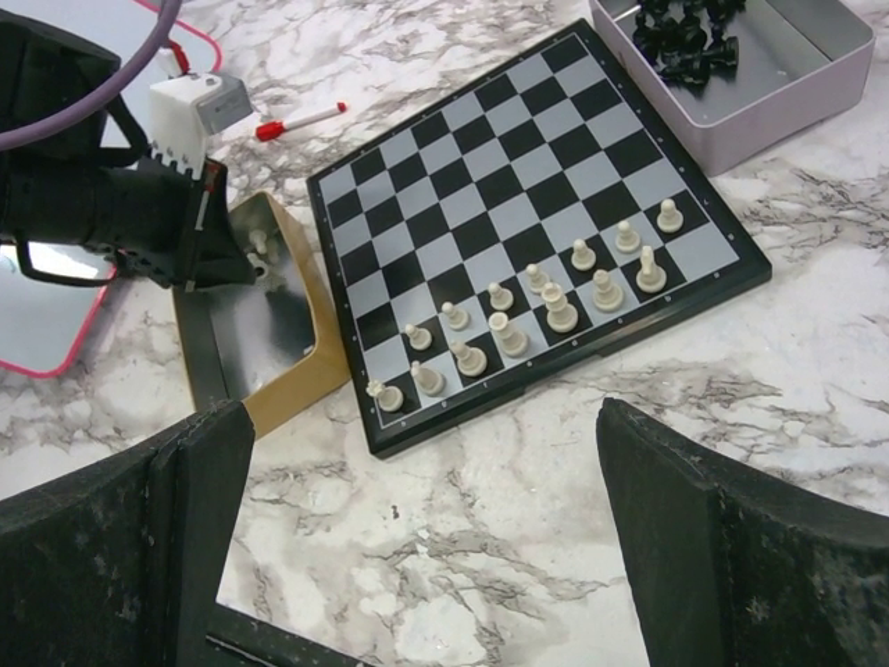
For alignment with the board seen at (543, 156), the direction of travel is right.
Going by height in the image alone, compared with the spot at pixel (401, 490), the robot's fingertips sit higher.
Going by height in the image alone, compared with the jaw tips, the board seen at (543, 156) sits higher.
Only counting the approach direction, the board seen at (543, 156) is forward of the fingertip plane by 0.317 meters.
